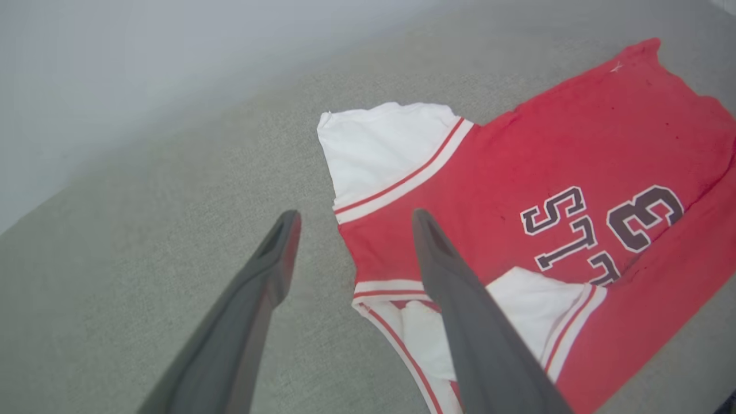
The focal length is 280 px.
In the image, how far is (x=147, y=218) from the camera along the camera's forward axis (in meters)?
0.289

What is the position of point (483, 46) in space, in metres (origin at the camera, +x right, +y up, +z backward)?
(0.148, 0.193, -0.363)

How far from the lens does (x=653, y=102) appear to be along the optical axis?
12.16 inches

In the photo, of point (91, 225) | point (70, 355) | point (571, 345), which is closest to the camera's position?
point (571, 345)

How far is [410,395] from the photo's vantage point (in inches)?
8.31

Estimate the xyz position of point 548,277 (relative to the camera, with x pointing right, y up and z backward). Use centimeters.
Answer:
(14.6, -6.7, -22.7)

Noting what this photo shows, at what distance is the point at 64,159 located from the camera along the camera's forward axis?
466 millimetres

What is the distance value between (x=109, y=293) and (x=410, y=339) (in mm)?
283

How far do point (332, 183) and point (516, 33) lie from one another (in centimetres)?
32.2

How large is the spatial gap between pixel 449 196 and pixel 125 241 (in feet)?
1.085

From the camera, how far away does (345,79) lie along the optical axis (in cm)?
35.8

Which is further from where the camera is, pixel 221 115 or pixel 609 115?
pixel 221 115

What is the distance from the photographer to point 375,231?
0.855 feet

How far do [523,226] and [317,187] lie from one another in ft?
0.651

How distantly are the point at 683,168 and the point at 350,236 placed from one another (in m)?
0.345

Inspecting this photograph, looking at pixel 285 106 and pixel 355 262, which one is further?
pixel 285 106

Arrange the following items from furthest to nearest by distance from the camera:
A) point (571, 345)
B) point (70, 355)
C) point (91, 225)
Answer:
point (91, 225) → point (70, 355) → point (571, 345)

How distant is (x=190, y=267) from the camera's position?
0.260m

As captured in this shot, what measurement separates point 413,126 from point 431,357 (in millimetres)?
217

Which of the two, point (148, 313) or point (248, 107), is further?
point (248, 107)

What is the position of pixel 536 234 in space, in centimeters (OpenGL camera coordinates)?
(15.1, -3.5, -25.2)

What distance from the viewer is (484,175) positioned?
0.912ft

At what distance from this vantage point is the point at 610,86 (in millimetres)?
318
